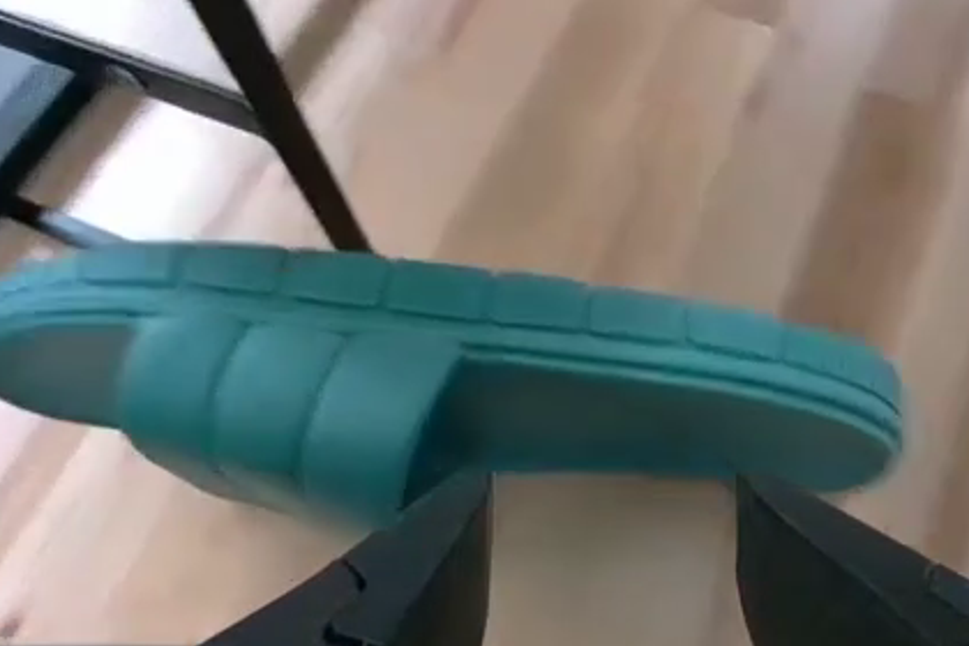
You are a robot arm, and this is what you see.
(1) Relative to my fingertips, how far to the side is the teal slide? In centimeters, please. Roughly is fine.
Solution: left 10cm
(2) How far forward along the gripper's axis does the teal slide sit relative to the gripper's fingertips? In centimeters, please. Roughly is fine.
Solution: 7cm
